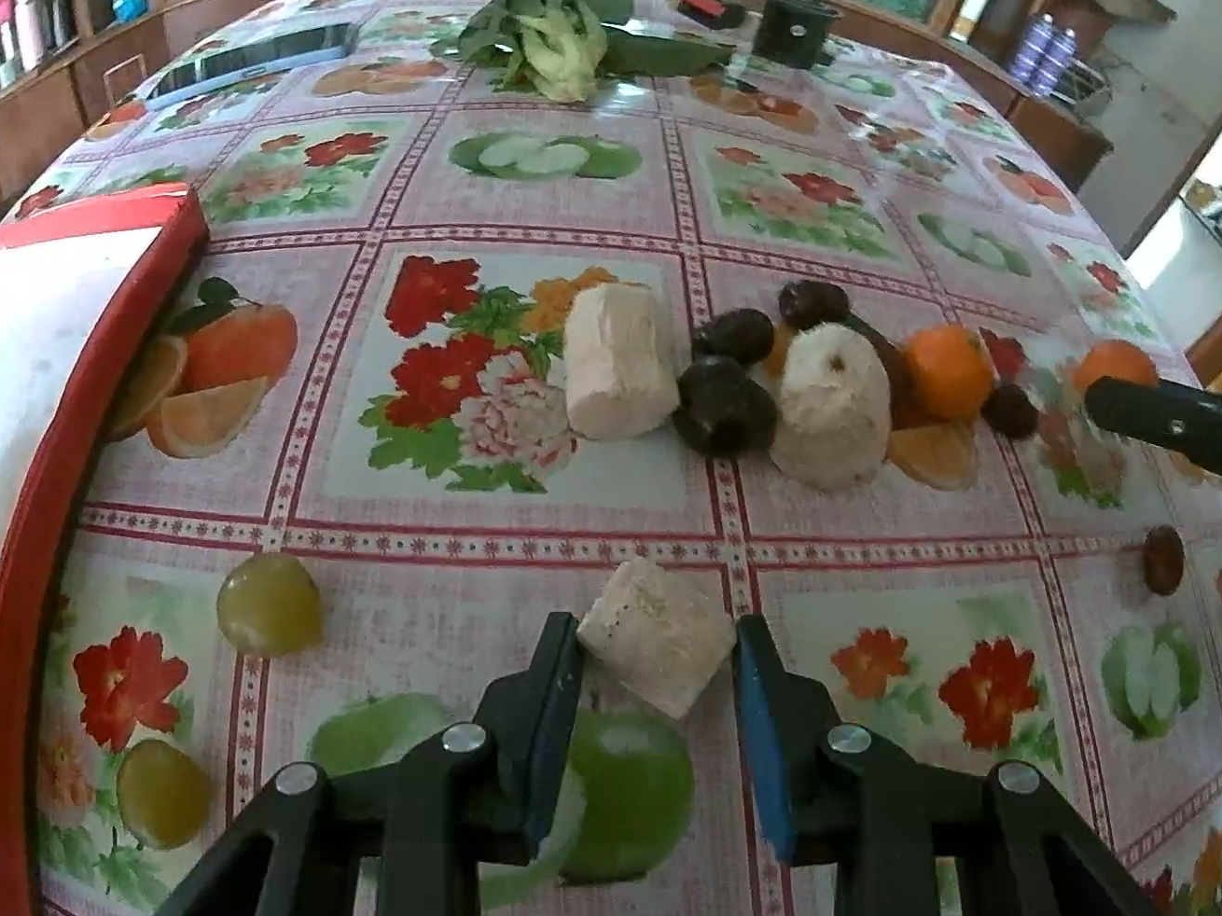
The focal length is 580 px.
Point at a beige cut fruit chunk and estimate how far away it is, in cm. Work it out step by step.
Position in the image: (655, 631)
Opposite edges: (601, 596), (713, 673)
Size in the image = sqrt((713 - 601)^2 + (673 - 596)^2) = 136 px
Physical size: about 2.7 cm
Distance from the camera = focal length * physical size / size in the image = 580 * 2.7 / 136 = 11.5 cm
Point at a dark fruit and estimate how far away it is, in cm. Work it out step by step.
Position in the image: (722, 417)
Opposite edges: (680, 400), (776, 416)
Size in the image = sqrt((776 - 680)^2 + (416 - 400)^2) = 97 px
Physical size: about 2.5 cm
Distance from the camera = focal length * physical size / size in the image = 580 * 2.5 / 97 = 14.9 cm
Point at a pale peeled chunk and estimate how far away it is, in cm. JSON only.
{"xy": [831, 437], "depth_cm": 14.4}
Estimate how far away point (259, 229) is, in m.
0.174
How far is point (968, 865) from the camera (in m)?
0.061
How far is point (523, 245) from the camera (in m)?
0.189
